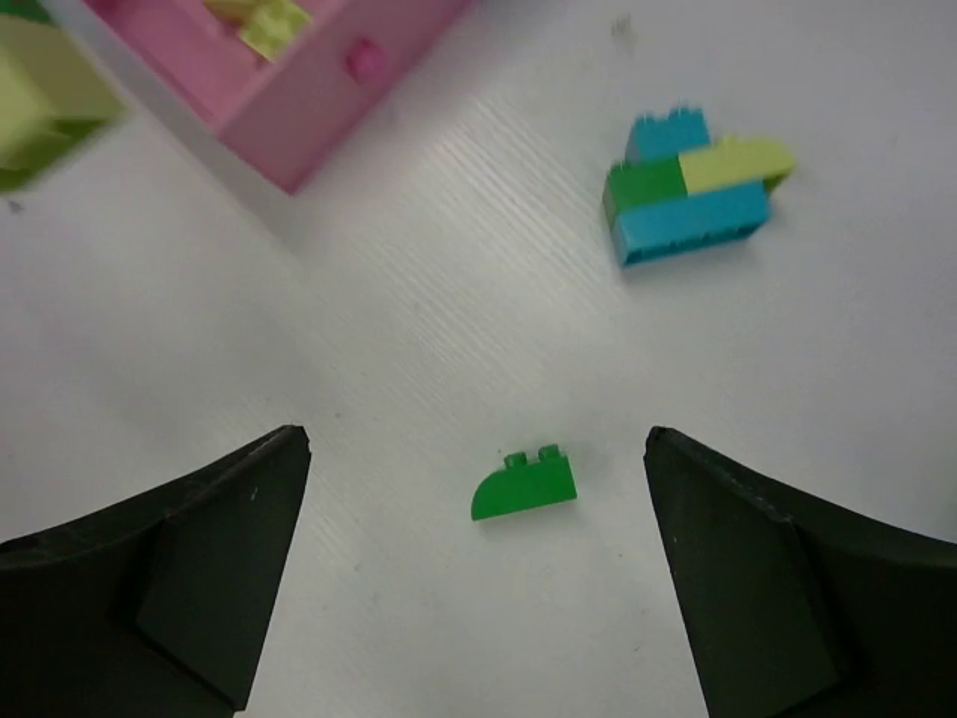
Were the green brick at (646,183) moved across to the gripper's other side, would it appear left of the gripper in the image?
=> yes
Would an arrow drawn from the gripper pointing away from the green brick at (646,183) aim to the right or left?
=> left
